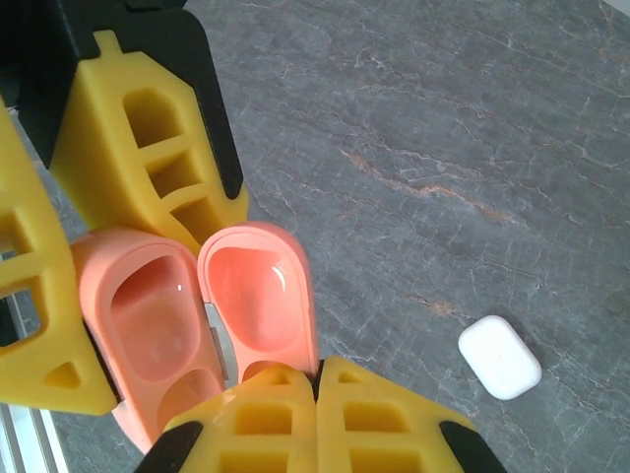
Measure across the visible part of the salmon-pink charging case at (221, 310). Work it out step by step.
Real span ≈ 4.1 cm
Endpoints: (98, 348), (309, 283)
Span in pixels = √((309 − 98)² + (348 − 283)²) = 221 px
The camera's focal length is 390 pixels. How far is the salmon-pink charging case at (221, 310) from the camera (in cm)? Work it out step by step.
Distance = focal length × real span ÷ span in pixels = 390 × 4.1 ÷ 221 = 7.2 cm
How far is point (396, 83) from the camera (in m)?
0.42
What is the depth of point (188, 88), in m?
0.08
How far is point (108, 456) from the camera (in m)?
0.35
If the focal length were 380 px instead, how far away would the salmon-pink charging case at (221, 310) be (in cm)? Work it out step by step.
Distance = focal length × real span ÷ span in pixels = 380 × 4.1 ÷ 221 = 7.0 cm
